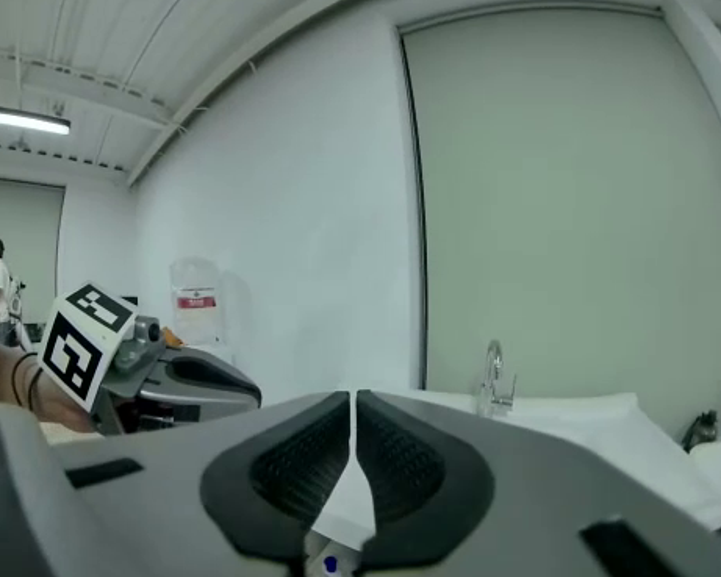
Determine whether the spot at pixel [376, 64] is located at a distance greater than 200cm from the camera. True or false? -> false
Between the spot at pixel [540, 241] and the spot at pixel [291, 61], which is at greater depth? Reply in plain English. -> The spot at pixel [291, 61] is the farther one.
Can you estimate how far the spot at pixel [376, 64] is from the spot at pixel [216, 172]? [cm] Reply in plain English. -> Estimated: 117.0cm.
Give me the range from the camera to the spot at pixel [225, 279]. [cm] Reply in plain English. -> Close to 124.6cm.
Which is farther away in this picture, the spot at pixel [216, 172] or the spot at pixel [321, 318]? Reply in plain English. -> The spot at pixel [216, 172] is farther.
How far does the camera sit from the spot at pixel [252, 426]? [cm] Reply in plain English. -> Close to 6.8cm.
